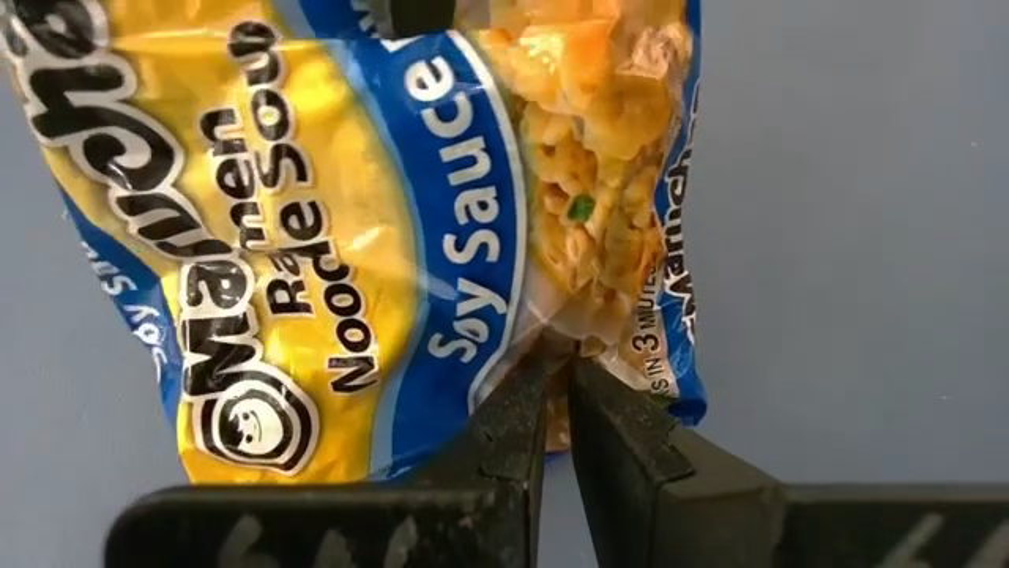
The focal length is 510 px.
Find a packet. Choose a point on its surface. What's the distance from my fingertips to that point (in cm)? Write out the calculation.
Where the fingertips would meet: pixel (556, 378), depth ≈ 11.0 cm
Packet: pixel (369, 205), depth ≈ 8.1 cm
Ahead = object depth − fingertip depth = 8.1 − 11.0 = -2.9 cm
Right of the fingertips ≈ -3.2 cm
Down from the fingertips ≈ -3.2 cm
Total distance = √(ahead² + right² + down²) = √((-2.9)² + (-3.2)² + (-3.2)²) = 5.4 cm
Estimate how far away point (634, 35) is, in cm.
8.0
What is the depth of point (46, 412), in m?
0.12
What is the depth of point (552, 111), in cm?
7.8
